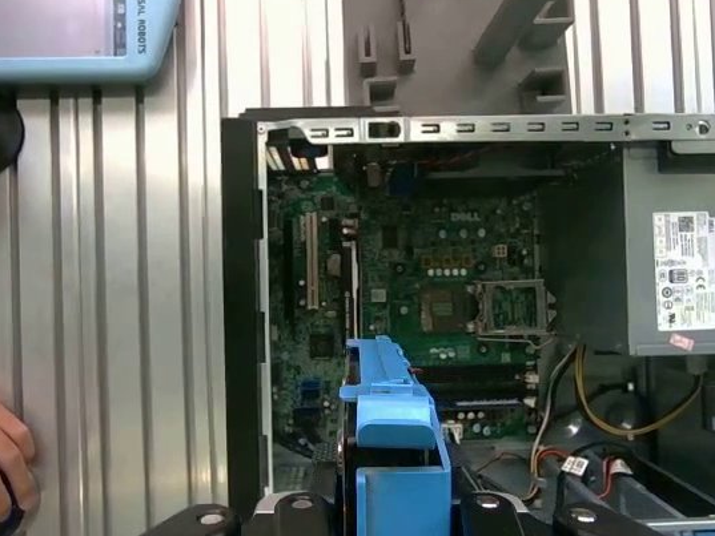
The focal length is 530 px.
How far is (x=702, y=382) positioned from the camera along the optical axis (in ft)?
1.346

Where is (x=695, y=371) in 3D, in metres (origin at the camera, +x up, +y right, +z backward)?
(-0.080, 0.262, -0.409)

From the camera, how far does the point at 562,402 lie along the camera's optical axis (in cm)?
48.7

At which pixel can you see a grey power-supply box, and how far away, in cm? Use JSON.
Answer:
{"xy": [674, 260], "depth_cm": 34.4}

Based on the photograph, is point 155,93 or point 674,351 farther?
point 155,93

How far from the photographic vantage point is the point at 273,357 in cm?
47.3

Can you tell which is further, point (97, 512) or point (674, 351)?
point (97, 512)

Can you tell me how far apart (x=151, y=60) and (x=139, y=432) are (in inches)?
13.34

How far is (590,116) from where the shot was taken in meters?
0.328

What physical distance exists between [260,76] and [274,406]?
30.7 cm

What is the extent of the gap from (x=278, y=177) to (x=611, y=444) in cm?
37.7

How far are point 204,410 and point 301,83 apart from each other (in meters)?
0.321

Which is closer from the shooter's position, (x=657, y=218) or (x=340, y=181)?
(x=657, y=218)

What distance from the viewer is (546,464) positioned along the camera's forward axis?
44.9 cm

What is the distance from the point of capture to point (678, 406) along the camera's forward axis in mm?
424

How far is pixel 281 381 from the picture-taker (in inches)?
18.55

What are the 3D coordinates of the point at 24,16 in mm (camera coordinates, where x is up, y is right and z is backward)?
(224, -296, -459)

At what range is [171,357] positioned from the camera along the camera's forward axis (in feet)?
1.607
